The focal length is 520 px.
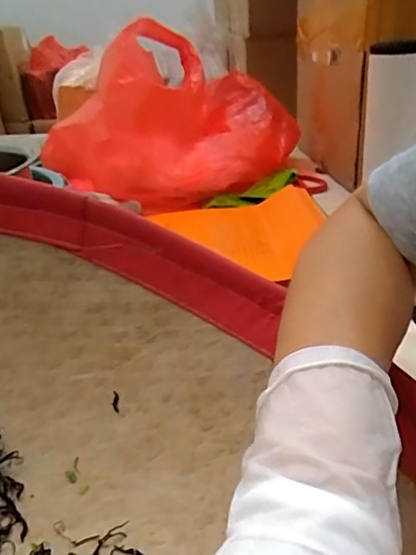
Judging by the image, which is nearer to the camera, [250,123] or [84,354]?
[84,354]

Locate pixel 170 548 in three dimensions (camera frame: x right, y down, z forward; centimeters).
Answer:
(-2.2, 15.7, 29.8)

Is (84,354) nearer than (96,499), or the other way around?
(96,499)

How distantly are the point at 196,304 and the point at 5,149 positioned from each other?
15.72 inches

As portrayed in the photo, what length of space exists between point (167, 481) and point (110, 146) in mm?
559

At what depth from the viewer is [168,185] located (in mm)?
791

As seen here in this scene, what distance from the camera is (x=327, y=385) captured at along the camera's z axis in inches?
8.60

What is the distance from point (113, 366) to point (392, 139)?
484mm

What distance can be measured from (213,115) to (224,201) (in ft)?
0.644

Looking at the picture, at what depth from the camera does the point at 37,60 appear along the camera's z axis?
7.650ft

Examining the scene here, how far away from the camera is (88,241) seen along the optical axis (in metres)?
0.390

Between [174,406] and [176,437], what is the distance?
0.022 m

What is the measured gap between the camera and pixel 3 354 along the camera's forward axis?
0.387m

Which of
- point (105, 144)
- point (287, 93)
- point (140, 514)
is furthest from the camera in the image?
point (287, 93)

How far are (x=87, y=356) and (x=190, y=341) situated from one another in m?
0.077

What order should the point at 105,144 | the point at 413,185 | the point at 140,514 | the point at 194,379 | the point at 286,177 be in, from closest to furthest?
the point at 413,185, the point at 140,514, the point at 194,379, the point at 105,144, the point at 286,177

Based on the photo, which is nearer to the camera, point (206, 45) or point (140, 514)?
point (140, 514)

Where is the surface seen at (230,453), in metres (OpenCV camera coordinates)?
(0.015, 0.117, 0.340)

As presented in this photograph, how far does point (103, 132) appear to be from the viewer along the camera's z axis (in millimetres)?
738

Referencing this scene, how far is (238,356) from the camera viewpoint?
0.369m

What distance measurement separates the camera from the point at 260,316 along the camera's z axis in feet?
1.210

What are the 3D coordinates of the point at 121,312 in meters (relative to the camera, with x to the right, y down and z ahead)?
(-0.066, 0.026, 0.392)

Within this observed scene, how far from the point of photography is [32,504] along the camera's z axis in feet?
1.077
